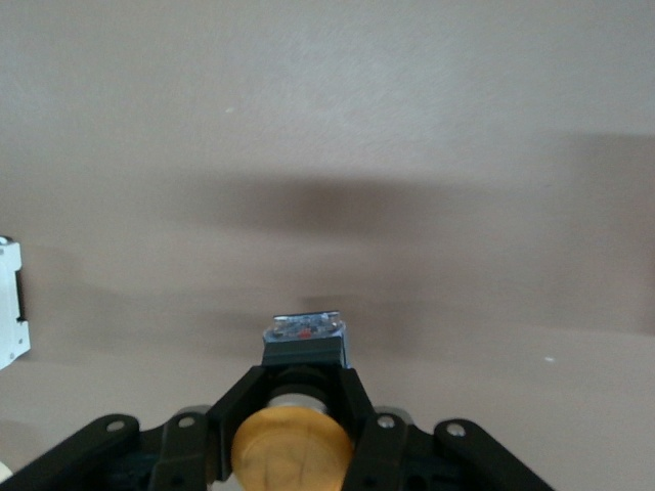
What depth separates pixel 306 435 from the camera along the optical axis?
0.116 meters

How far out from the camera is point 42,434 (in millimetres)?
272

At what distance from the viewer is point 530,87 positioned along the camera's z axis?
20.4cm

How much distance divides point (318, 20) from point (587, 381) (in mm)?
261

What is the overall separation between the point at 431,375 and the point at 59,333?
0.238 meters

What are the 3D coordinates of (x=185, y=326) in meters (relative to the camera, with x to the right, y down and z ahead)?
(-0.090, 0.050, 0.246)

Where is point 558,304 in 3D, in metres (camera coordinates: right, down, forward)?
(0.134, 0.034, 0.231)

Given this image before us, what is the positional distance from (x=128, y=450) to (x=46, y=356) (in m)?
0.205

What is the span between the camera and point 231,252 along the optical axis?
233 mm

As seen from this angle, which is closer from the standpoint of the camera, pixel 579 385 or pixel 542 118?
pixel 542 118

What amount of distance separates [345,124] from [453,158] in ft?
0.202

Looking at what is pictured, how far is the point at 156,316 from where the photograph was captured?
0.806ft

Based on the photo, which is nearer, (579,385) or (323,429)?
(323,429)

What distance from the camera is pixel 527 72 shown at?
20.3 centimetres

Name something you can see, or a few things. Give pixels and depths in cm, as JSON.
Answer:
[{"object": "yellow button", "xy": [293, 450], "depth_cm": 11.6}]

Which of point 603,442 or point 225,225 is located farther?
point 603,442

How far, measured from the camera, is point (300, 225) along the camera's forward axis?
0.746 ft

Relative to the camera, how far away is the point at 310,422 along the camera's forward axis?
118 millimetres
